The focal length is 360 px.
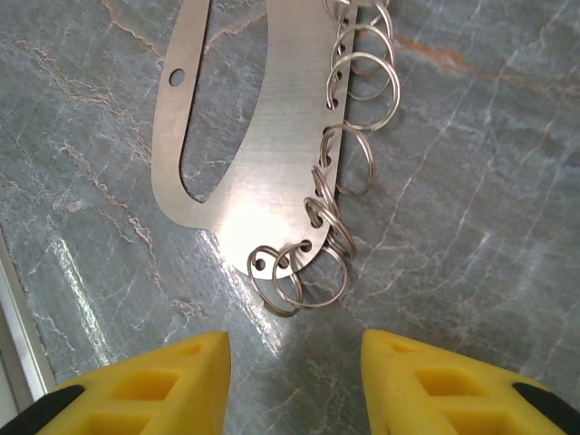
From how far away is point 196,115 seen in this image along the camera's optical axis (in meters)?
0.143

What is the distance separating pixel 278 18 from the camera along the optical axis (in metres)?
0.136

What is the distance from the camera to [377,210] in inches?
4.38

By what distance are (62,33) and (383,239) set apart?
19.4cm

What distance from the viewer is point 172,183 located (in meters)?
0.140

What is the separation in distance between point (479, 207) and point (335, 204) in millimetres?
42

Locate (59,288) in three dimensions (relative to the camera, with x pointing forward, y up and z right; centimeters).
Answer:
(15.3, -3.2, -10.2)

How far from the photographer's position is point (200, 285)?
129mm

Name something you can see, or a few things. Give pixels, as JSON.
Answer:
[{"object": "keyring", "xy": [273, 173]}]

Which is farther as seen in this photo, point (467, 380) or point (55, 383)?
point (55, 383)

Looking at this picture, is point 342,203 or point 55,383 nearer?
point 342,203

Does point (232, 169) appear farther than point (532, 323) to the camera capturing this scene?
Yes

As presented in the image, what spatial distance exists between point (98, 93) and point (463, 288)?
173mm

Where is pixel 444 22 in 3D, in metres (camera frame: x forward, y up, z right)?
(0.114, 0.062, 0.049)

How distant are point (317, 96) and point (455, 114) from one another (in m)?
0.046

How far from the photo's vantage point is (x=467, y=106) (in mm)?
107

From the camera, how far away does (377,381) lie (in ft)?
0.255

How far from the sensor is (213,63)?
5.68 inches
